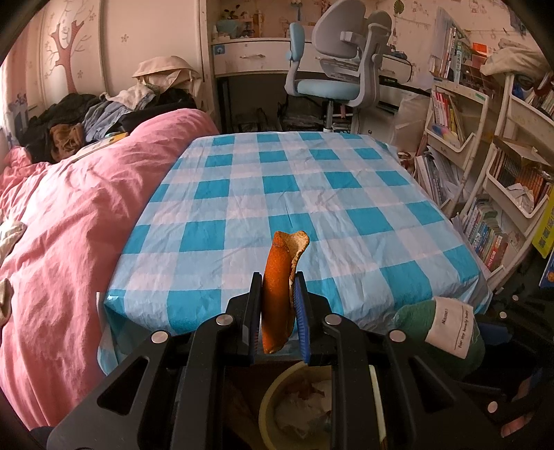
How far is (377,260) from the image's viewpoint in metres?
0.22

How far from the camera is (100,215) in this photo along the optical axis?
230mm

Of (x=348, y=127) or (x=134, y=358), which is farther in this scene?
(x=348, y=127)

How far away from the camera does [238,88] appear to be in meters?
1.35

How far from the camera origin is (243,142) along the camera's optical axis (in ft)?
1.58

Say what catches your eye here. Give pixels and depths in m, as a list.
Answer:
- yellow bin [270, 408]: 0.245 m

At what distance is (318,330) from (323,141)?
0.49m

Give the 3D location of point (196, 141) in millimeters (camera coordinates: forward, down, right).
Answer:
(494, -215, -204)

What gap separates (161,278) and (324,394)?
0.42 meters

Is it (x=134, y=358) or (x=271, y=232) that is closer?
(x=134, y=358)

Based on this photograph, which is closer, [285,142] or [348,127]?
[285,142]

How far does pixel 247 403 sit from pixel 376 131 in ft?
4.17

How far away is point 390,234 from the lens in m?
0.25

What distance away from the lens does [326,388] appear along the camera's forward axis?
0.36 metres

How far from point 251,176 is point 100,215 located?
25.8 centimetres

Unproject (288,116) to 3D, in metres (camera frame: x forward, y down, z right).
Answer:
(1.378, -0.770, 0.089)

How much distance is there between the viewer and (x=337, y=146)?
46.8cm

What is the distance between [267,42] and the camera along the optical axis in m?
0.79
